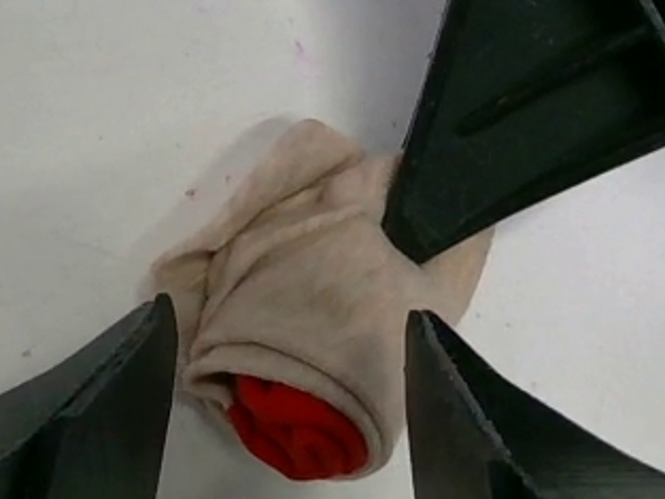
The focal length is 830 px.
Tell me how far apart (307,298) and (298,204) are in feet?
0.102

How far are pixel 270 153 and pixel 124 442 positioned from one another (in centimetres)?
11.4

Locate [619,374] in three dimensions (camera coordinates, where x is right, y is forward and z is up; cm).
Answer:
(9.9, 29.0, -4.3)

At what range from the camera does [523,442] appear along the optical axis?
8.8 centimetres

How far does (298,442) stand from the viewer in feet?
0.564

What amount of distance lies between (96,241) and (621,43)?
0.123 metres

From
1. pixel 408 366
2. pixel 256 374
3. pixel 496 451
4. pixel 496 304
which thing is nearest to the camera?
pixel 496 451

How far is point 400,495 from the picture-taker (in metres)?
0.226

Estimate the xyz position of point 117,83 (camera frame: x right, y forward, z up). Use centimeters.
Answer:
(-5.2, 20.0, 4.0)

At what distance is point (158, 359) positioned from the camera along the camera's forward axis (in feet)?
0.434

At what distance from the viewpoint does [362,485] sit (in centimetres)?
22.0

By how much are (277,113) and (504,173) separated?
6.7 cm

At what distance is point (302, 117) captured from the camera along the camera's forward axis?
0.758 ft

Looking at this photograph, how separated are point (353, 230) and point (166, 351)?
0.218 ft

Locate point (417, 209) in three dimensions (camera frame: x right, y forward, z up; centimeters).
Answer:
(2.0, 19.8, 1.0)

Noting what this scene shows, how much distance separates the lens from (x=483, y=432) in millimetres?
91

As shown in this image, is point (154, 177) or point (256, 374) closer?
point (256, 374)

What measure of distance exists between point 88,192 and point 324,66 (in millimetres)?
82

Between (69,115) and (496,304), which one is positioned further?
(496,304)

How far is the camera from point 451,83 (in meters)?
0.189

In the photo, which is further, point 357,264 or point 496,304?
point 496,304

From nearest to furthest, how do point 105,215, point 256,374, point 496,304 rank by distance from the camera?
point 256,374, point 105,215, point 496,304

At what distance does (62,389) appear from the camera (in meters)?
0.101
